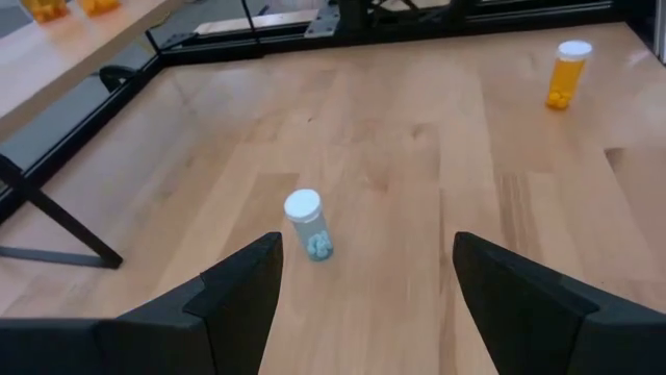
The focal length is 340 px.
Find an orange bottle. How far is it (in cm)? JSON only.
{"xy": [574, 50], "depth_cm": 30.4}
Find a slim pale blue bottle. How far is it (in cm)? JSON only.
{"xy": [304, 207], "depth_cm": 23.6}
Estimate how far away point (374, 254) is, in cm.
27.0
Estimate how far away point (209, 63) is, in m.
0.593
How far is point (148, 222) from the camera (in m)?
0.345
